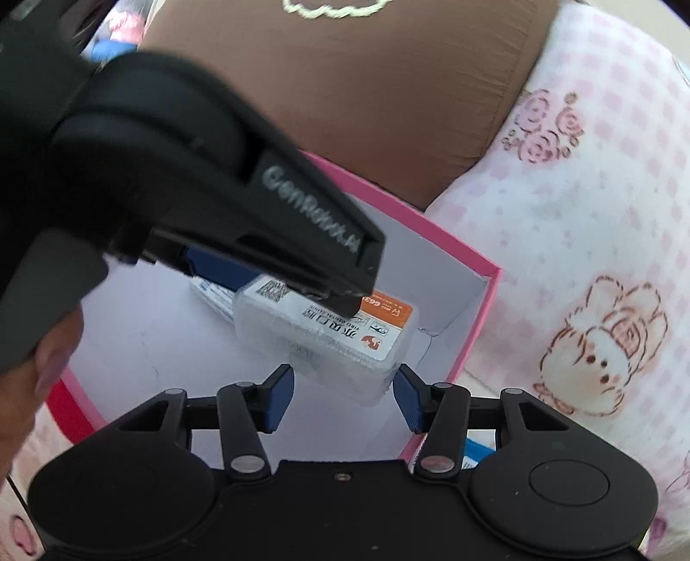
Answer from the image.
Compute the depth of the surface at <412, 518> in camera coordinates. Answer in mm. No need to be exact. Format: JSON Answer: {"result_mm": 43}
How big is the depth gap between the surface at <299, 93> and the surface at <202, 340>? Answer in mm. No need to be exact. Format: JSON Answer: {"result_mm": 54}
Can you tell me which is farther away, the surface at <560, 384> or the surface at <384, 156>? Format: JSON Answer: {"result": "surface at <384, 156>"}
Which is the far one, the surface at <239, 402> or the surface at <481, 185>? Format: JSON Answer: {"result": "surface at <481, 185>"}
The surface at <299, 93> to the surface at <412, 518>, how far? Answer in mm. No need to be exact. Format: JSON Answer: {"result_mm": 342}
